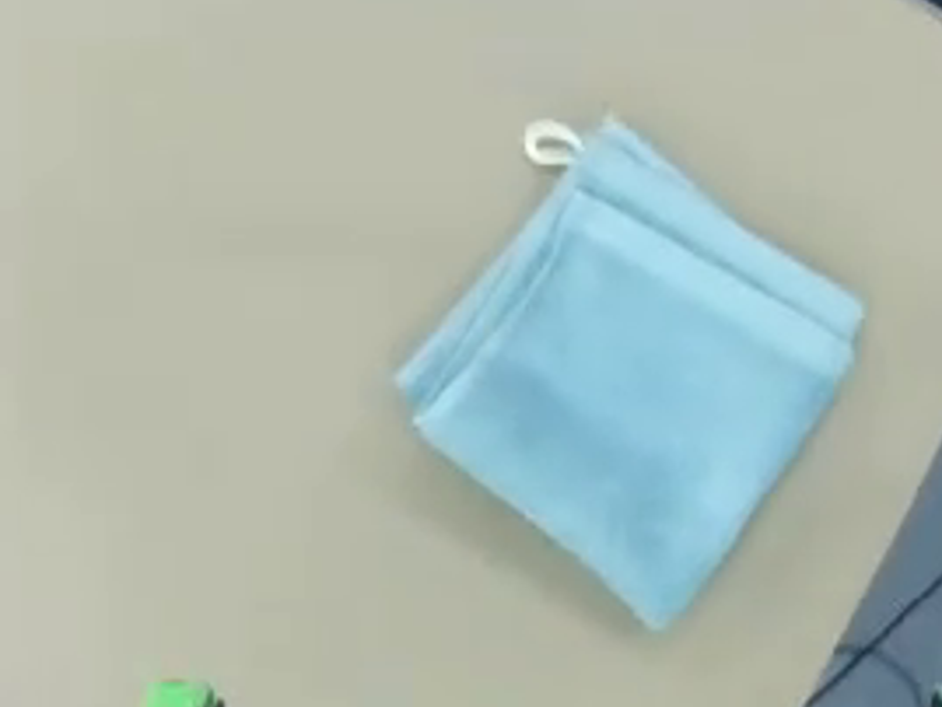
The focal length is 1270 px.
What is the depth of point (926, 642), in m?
1.527
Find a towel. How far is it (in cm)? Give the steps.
Location: (632, 372)
Edge pixels: (523, 514), (751, 235)
Span in the image = √((751 - 523)² + (514 - 235)²) = 360 px
Real span ≈ 17.8 cm
Distance from the camera = focal length × real span / span in the image = 1270 × 17.8 / 360 = 62.8 cm
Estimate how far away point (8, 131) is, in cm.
61.6
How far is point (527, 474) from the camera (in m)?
0.579
